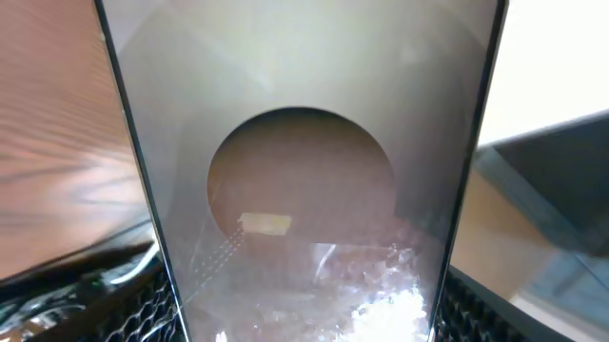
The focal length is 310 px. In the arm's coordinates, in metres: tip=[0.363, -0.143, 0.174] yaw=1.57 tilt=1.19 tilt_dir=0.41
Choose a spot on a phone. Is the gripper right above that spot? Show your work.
Phone: at (303, 103)
Where the gripper would land: (303, 280)
Offset right in the image: about 0.031 m
Offset up in the image: about 0.032 m
Image right, in the arm's axes = (cos(yaw), sin(yaw)) = (cos(1.57), sin(1.57)) = (0.001, 1.000)
Image up, in the arm's axes = (-sin(yaw), cos(yaw)) = (-1.000, 0.001)
Move = offset right * image right + offset up * image up = 0.031 * (0.001, 1.000) + 0.032 * (-1.000, 0.001) = (-0.032, 0.031) m
Target = tip + move = (0.363, -0.143) + (-0.032, 0.031) = (0.331, -0.112) m
Length of the move = sqrt((-0.032)^2 + 0.031^2) = 0.045 m
Lined up (within 0.02 m)? 0.045 >= 0.02, so no
